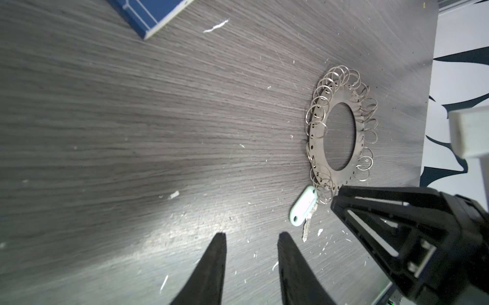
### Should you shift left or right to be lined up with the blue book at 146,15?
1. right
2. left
2. left

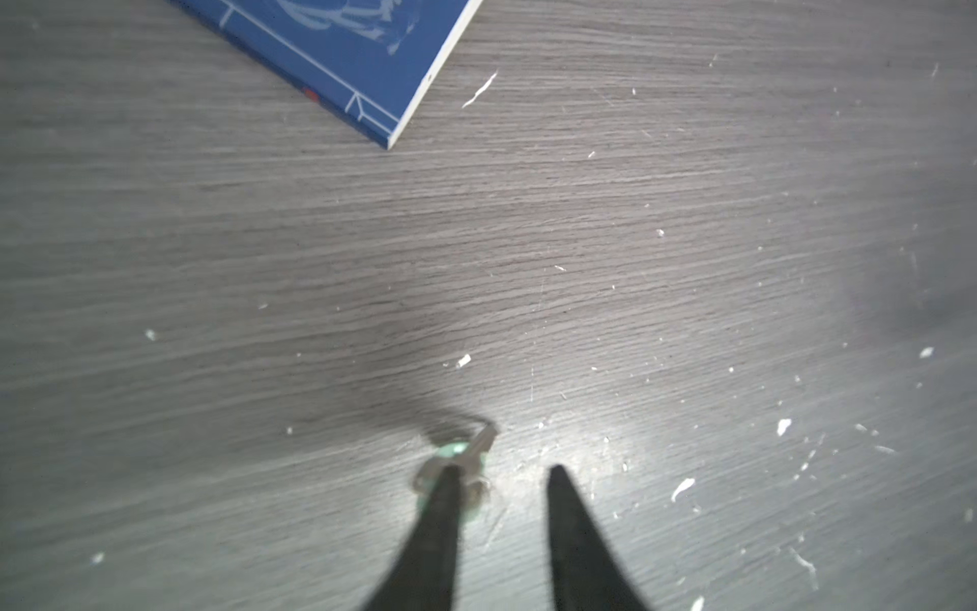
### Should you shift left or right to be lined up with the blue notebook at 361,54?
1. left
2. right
1. left

